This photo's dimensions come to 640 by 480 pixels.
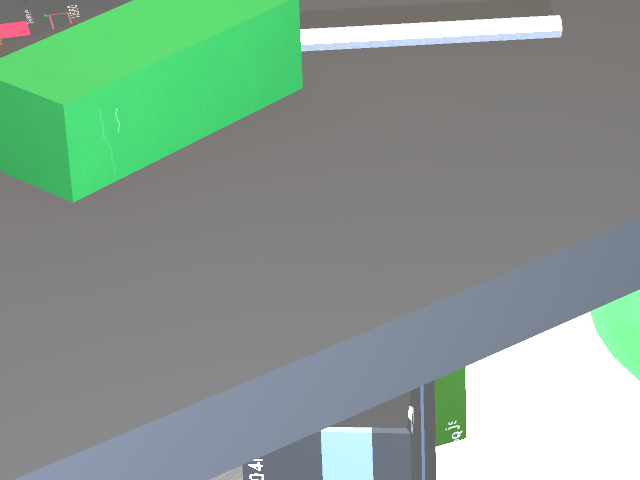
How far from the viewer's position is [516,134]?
48.8cm

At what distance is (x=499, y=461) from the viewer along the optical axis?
81.9 cm

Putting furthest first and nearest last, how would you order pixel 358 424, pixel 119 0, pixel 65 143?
pixel 119 0, pixel 358 424, pixel 65 143

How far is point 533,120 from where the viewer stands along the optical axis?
494 mm

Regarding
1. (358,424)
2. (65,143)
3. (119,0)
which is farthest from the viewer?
(119,0)

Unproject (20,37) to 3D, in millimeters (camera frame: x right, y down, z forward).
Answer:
(-122, -82, 962)

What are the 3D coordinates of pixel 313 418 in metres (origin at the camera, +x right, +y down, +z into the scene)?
(-0.001, 0.032, 0.422)

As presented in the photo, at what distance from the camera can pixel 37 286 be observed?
44.0cm

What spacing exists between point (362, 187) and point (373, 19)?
0.083 m

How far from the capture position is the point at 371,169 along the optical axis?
47.7 centimetres

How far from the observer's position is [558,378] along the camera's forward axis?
0.865m

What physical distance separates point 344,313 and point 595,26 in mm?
136

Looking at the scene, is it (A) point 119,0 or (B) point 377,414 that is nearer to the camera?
(B) point 377,414

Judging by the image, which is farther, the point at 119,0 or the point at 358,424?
the point at 119,0

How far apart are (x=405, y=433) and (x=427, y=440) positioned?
0.069 meters

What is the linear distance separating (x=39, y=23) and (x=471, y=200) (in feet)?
1.761

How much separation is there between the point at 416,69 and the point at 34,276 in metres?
0.114

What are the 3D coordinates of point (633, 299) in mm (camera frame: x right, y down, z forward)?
(117, 22, 882)

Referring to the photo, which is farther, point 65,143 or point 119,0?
point 119,0

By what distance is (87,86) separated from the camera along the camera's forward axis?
466 millimetres

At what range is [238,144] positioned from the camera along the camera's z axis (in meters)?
0.489

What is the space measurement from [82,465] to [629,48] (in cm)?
18.7

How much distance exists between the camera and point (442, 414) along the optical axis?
2.699 feet
